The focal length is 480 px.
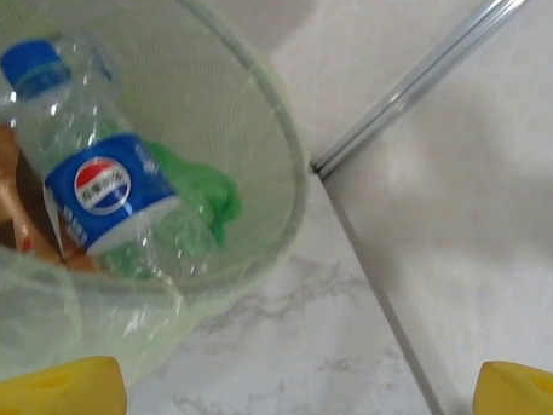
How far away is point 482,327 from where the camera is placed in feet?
2.33

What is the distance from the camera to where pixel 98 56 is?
0.31 m

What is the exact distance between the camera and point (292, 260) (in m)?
0.70

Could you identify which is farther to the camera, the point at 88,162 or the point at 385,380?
the point at 385,380

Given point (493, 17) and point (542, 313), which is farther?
point (493, 17)

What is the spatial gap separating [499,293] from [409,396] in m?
0.21

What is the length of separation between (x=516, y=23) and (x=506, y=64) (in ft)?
0.20

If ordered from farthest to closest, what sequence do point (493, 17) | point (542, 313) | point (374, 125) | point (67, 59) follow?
point (374, 125) > point (493, 17) > point (542, 313) > point (67, 59)

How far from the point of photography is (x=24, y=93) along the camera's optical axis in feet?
0.85

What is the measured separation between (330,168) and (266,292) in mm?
366

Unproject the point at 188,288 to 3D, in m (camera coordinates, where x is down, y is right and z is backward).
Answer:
(0.033, -0.036, -0.191)

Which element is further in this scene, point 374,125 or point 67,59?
point 374,125

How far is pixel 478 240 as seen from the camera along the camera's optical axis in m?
0.72

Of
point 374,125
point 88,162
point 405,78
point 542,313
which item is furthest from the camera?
point 374,125

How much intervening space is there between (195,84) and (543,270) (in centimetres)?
55.8

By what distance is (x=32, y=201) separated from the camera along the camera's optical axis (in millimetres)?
257

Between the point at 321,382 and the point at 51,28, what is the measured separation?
0.48 metres

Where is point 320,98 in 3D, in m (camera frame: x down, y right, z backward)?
(-0.172, 0.070, -0.764)

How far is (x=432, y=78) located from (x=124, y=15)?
573mm

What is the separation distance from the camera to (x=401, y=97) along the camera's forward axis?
814mm

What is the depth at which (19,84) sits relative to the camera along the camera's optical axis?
25.9 cm

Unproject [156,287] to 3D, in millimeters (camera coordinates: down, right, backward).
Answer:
(31, -46, -183)

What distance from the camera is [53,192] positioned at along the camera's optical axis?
0.24 meters
